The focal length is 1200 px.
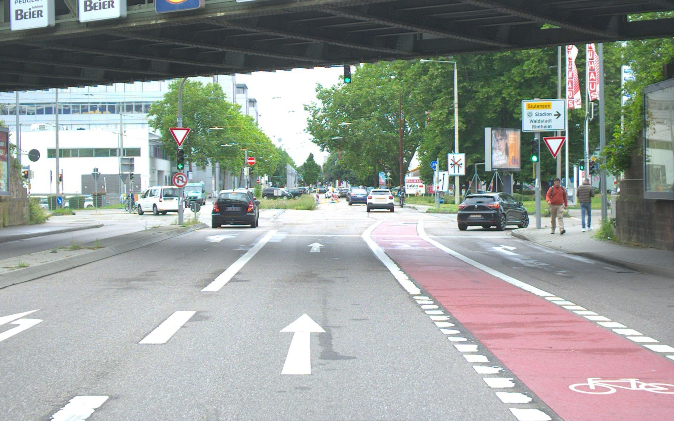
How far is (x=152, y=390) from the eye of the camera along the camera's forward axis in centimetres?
923

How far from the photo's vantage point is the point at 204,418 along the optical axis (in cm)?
813

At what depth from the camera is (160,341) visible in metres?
12.0

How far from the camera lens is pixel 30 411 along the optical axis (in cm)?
824

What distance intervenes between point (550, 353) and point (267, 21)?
16.5 m

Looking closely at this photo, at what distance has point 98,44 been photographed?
30.6 meters

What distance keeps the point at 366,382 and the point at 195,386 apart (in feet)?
4.54

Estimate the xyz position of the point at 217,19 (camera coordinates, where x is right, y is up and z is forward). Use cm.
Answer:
(-239, 379, 2457)

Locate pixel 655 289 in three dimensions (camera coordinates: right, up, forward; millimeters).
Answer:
(5166, -1336, 19382)

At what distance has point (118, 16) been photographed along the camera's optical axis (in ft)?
84.8

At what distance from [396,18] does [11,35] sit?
30.5ft

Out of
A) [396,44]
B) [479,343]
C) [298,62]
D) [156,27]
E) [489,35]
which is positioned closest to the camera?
[479,343]

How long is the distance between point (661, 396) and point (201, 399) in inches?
137

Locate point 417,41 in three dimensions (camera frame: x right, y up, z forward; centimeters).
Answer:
(220, 436, 3213)

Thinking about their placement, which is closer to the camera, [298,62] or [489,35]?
[489,35]

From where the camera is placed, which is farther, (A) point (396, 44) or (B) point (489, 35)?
(A) point (396, 44)

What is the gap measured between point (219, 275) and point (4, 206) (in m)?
29.5

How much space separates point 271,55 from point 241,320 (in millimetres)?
18271

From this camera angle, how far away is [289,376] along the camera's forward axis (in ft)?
32.9

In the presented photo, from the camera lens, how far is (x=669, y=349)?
11867 mm

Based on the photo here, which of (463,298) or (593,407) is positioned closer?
(593,407)

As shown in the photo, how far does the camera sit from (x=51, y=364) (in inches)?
413

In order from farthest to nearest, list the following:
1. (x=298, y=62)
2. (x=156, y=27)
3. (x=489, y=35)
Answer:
(x=298, y=62) → (x=489, y=35) → (x=156, y=27)
